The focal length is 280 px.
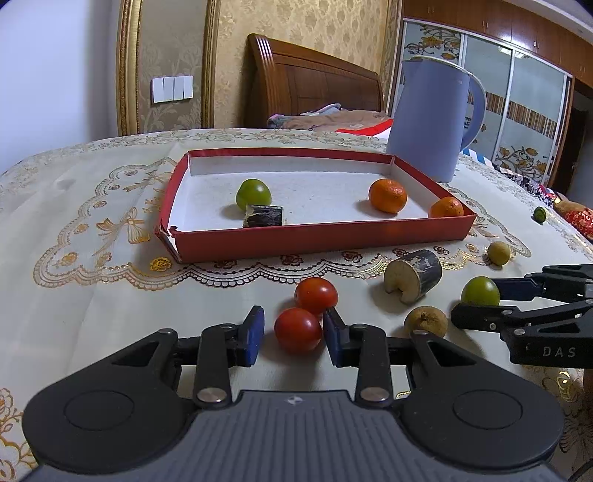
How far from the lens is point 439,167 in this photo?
17.96 inches

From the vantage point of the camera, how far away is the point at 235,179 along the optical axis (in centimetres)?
34.7

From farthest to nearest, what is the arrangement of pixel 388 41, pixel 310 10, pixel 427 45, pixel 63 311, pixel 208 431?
pixel 427 45
pixel 388 41
pixel 310 10
pixel 63 311
pixel 208 431

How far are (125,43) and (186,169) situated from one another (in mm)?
703

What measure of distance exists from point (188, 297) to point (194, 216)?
111 mm

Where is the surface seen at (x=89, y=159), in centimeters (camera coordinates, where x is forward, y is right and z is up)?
(40.9, -39.3, 16.7)

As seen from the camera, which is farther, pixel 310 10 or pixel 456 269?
pixel 310 10

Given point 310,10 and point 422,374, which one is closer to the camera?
point 422,374

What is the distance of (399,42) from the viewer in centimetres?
270.7

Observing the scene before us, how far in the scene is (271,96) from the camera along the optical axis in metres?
1.138

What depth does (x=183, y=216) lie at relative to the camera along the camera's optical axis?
0.862 feet

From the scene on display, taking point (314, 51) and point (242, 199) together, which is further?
point (314, 51)

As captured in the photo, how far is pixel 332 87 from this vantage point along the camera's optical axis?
5.232 feet

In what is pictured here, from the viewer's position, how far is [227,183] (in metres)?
0.336

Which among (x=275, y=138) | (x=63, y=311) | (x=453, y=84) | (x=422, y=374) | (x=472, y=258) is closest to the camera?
(x=422, y=374)

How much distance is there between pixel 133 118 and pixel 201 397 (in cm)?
95.5

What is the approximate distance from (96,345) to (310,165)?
0.344 meters

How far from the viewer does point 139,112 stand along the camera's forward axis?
74.8 centimetres

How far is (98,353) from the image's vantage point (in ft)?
0.421

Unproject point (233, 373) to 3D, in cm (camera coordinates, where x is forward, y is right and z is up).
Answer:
(13.8, -3.3, -6.9)

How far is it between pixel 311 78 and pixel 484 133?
2673mm

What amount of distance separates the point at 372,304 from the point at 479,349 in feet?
0.301

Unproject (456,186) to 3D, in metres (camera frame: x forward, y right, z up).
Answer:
(0.467, 0.317, 0.117)
